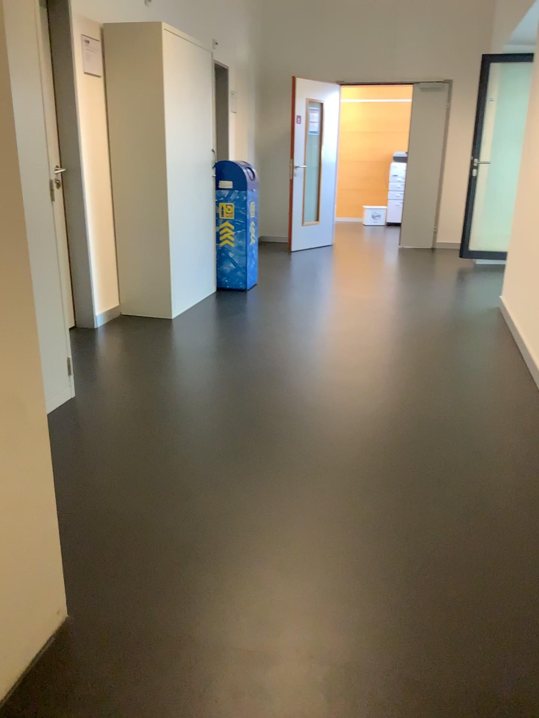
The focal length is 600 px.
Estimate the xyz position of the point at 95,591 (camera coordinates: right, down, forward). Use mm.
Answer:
(-456, 636, 1576)

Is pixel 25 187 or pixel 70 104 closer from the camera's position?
pixel 25 187

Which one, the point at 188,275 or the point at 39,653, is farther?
the point at 188,275

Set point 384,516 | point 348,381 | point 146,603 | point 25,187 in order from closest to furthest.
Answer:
1. point 25,187
2. point 146,603
3. point 384,516
4. point 348,381

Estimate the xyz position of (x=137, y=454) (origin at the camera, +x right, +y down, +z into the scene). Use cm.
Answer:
(-51, 40, 231)

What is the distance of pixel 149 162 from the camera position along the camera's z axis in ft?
13.1

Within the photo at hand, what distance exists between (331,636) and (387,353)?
2283mm

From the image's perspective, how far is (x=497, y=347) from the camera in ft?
12.2

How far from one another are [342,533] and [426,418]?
101 centimetres

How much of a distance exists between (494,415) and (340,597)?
1.47m

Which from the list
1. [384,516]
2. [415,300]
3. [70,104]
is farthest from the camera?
[415,300]

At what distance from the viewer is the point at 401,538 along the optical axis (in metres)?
1.83

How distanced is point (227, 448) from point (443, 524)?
880 millimetres

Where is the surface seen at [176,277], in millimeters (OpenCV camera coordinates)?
(-649, -521, 4234)

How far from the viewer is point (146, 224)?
4.12m

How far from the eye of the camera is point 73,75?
3646mm

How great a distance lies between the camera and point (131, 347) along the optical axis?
11.8 ft

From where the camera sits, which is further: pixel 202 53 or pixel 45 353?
pixel 202 53

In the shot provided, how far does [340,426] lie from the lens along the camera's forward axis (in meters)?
2.60

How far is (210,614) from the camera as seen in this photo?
1506 mm

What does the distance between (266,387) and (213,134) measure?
9.06 feet

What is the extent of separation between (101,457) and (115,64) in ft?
9.11

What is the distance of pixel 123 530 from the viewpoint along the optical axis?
1.83 m
